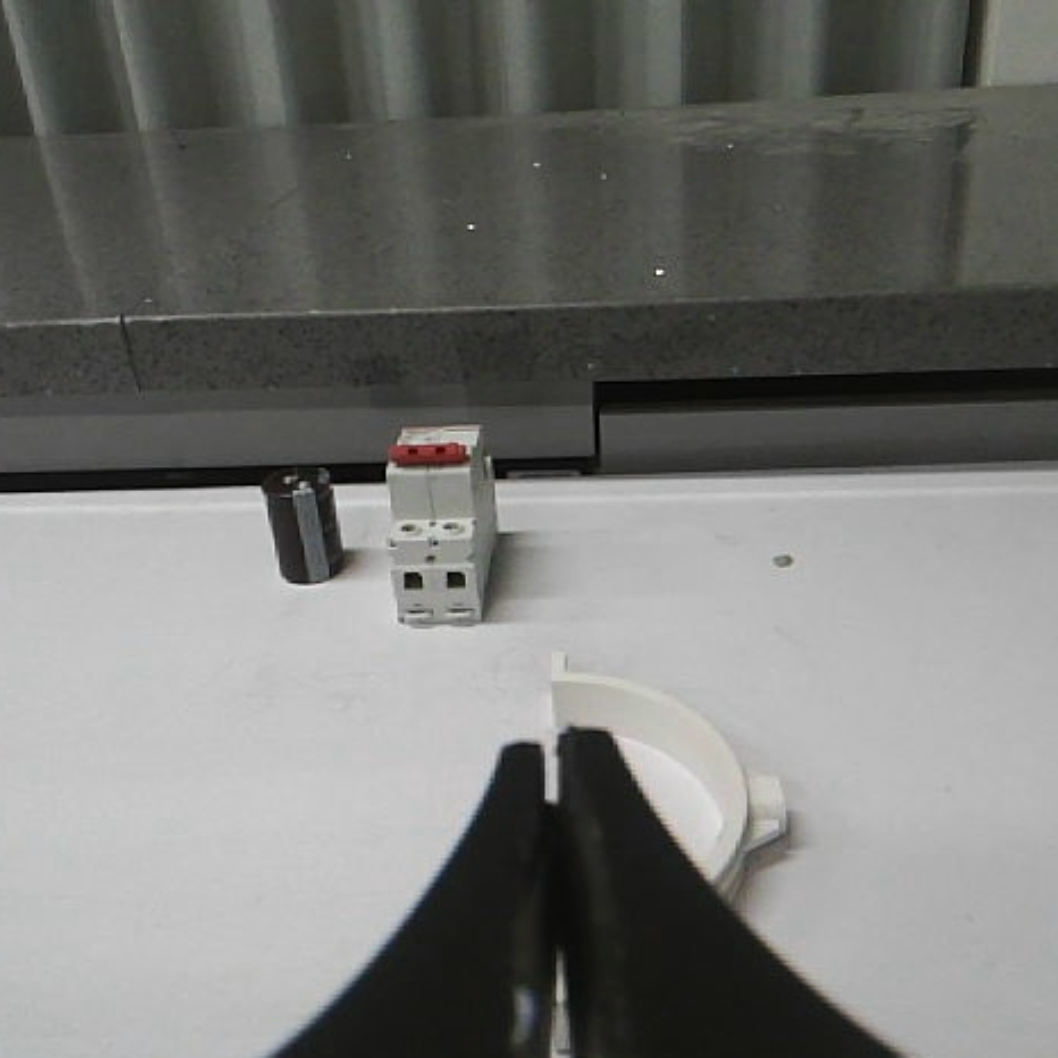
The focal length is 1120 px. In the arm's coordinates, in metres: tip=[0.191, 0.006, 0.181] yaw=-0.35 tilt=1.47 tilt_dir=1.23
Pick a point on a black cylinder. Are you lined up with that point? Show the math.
Black cylinder: pixel (303, 525)
Where the gripper would land if lowered straight down: below the picture
Offset right in the picture ≈ -0.122 m
Offset up in the picture ≈ 0.349 m
Picture right, in the arm's axes = (cos(yaw), sin(yaw)) = (cos(-0.35), sin(-0.35)) = (0.939, -0.343)
Picture up, in the arm's axes = (-sin(yaw), cos(yaw)) = (0.343, 0.939)
Move = offset right × picture right + offset up × picture up = -0.122 × (0.939, -0.343) + 0.349 × (0.343, 0.939) = (0.005, 0.370) m
Goal = tip + move = (0.191, 0.006) + (0.005, 0.370) = (0.196, 0.376) m
Distance to move = √(0.005² + 0.370²) = 0.370 m
Lined up (within 0.02 m)? 0.370 ≥ 0.02, so no
